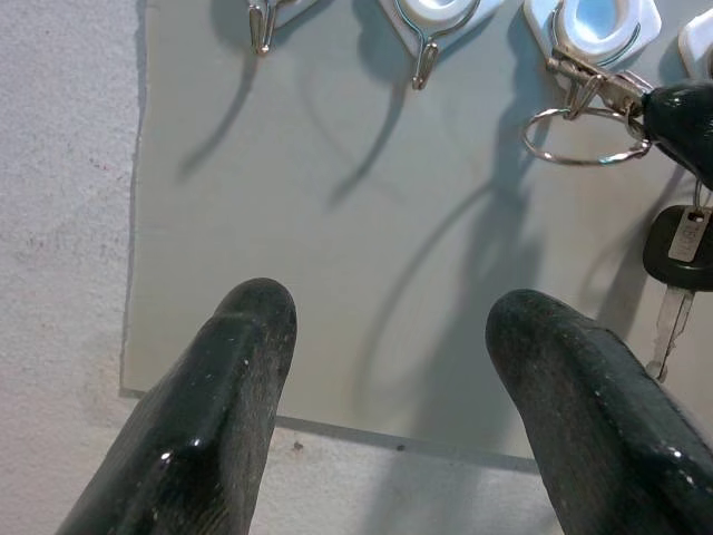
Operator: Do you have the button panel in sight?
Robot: no
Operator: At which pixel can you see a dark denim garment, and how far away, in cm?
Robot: I'd need a view that shows the dark denim garment, and this one doesn't.
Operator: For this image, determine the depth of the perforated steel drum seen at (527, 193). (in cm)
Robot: I'd need a view that shows the perforated steel drum, and this one doesn't.
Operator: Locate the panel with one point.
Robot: (335, 280)
